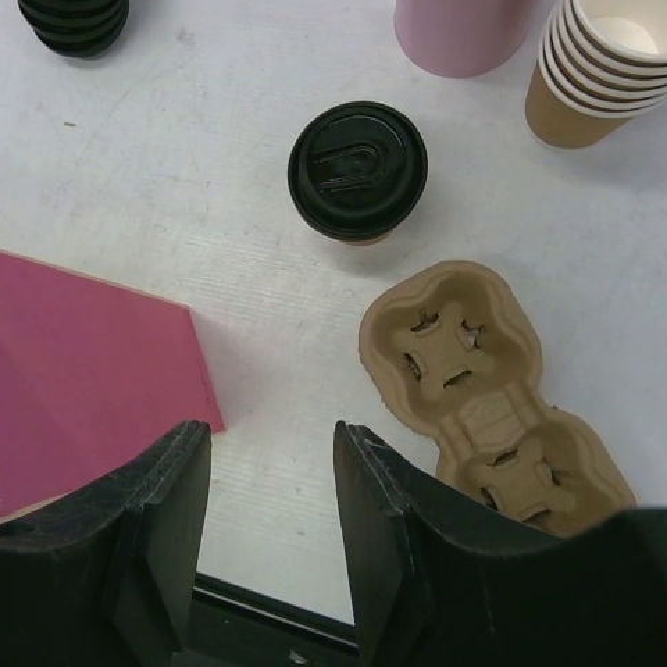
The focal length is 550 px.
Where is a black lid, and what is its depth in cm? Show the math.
Position in the image: (356, 170)
Opposite edges: (307, 221), (408, 120)
Apparent size = √((408 − 307)² + (221 − 120)²) = 143 px
Real size ≈ 8.9 cm
Depth = focal length × real size / apparent size = 550 × 8.9 / 143 = 34.2 cm
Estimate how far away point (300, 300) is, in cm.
44.5
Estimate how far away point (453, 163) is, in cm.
42.8
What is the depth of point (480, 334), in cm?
38.5
